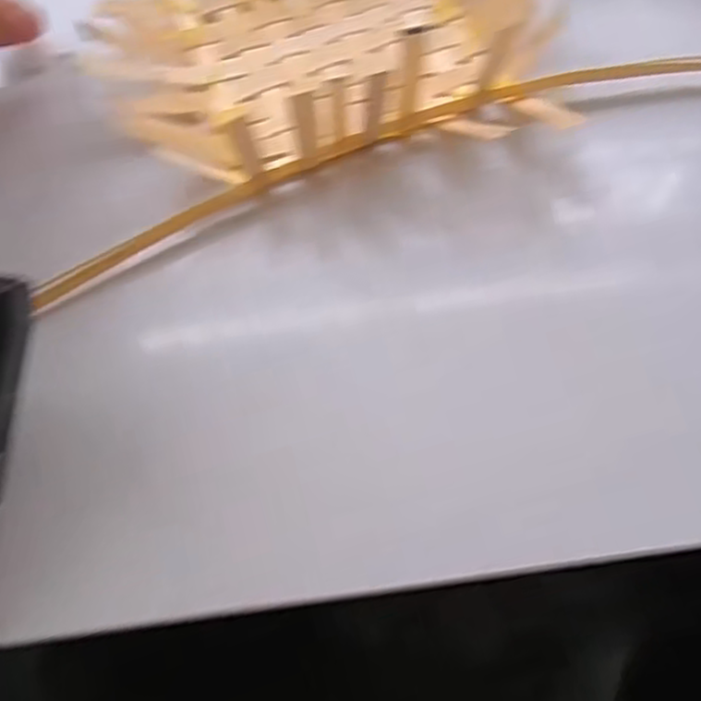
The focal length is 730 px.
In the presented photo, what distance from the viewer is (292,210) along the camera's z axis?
27.5cm

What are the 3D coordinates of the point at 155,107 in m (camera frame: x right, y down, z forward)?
(-0.073, -0.091, 0.268)

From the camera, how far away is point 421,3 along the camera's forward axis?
0.952 ft

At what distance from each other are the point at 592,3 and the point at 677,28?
0.04 meters

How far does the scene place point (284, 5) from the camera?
294 millimetres

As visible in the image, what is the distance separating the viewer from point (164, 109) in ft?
0.88

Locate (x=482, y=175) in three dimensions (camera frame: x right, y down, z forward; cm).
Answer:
(5.1, -6.8, 27.5)

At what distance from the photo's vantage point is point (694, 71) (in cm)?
26.1

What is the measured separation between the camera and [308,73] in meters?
0.28

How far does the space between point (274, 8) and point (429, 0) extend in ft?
0.21

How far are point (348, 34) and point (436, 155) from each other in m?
0.07

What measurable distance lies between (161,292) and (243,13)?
12.5 centimetres

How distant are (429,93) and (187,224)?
0.11 meters

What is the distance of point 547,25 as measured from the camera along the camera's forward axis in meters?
0.26

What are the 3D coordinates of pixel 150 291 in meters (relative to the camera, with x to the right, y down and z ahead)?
(-0.070, -0.022, 0.259)

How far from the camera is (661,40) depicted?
0.28 meters

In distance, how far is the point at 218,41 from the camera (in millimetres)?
287

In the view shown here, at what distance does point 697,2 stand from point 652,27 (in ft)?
0.08

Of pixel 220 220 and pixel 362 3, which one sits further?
pixel 362 3
